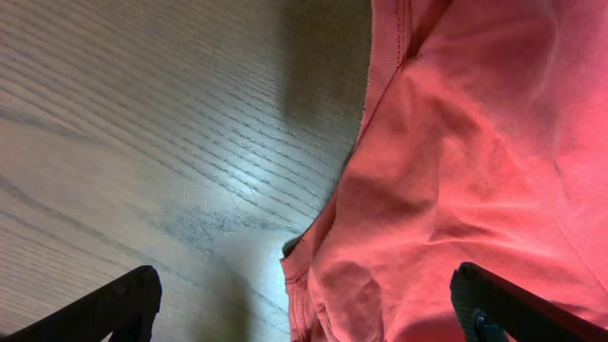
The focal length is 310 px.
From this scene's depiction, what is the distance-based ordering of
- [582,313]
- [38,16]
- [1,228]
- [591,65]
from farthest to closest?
1. [1,228]
2. [582,313]
3. [38,16]
4. [591,65]

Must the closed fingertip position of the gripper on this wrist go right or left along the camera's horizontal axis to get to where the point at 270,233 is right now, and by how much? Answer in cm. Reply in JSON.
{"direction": "left", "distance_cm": 2.3}

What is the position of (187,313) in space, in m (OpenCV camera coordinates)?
(-0.090, 0.109, 0.234)

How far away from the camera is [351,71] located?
17.0cm

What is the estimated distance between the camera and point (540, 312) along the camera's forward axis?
65 millimetres

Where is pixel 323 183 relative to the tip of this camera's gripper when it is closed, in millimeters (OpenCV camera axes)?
(12, -26, 97)

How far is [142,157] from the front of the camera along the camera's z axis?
0.194 meters

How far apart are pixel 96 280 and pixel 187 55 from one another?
7.16 inches

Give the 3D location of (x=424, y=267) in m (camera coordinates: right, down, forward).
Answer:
(0.073, 0.059, 0.189)

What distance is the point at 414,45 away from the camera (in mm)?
162

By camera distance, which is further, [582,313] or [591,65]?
[582,313]

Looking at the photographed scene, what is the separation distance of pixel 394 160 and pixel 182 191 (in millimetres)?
134

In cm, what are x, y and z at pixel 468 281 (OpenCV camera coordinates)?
(4.6, 3.1, 8.6)

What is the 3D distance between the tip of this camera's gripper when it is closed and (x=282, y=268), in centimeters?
12.5

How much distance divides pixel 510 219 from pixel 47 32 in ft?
0.921

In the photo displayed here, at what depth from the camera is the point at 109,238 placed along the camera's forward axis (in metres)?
0.216

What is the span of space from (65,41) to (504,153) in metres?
0.248

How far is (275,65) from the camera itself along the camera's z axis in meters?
0.171

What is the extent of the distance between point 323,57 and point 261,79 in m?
0.037

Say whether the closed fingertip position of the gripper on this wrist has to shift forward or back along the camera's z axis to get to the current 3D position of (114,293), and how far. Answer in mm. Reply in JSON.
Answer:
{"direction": "back", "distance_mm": 23}

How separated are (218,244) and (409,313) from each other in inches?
5.44

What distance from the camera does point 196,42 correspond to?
17.0 centimetres

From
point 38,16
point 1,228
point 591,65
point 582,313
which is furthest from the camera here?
point 1,228

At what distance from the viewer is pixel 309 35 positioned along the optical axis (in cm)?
16.5

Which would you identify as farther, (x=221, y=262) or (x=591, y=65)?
(x=221, y=262)

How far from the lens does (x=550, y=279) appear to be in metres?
0.188
